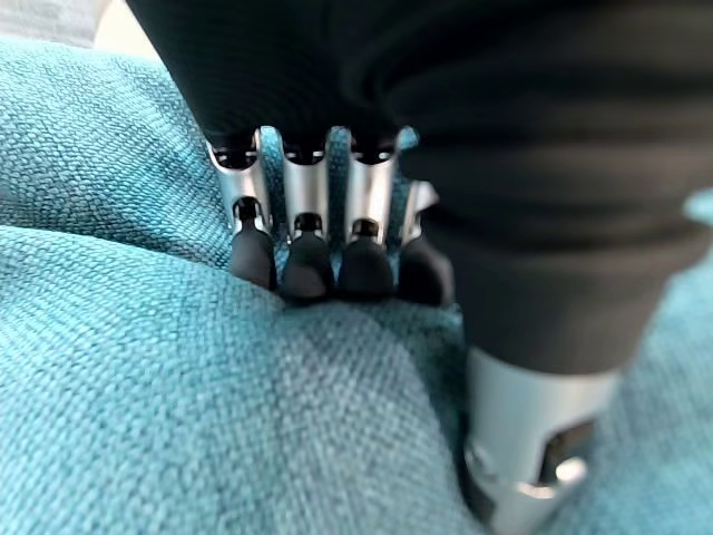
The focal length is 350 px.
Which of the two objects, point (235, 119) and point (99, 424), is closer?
point (99, 424)

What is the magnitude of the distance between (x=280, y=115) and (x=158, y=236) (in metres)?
0.057

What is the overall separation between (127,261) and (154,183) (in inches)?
1.52

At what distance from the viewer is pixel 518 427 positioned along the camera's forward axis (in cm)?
6.9

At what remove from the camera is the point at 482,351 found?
0.067m

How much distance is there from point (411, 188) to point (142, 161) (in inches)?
3.63

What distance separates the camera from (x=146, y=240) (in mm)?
111

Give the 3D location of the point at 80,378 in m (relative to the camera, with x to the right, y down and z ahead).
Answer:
(-0.060, 0.019, 0.074)

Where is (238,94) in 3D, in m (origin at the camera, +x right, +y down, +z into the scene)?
(-0.031, -0.048, 0.086)

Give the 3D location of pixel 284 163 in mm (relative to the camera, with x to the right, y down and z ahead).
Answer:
(-27, -42, 117)

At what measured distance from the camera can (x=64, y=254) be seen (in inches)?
3.46

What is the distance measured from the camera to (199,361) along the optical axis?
0.258 ft

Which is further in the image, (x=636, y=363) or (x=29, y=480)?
(x=636, y=363)

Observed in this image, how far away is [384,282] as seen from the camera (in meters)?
0.117

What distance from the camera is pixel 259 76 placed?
0.079 metres

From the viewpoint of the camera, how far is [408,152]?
6.1 cm

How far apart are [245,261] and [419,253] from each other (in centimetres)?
5.9

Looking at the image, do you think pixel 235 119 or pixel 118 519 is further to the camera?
pixel 235 119

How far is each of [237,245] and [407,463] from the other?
86 millimetres

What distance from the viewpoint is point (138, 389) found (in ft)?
0.239
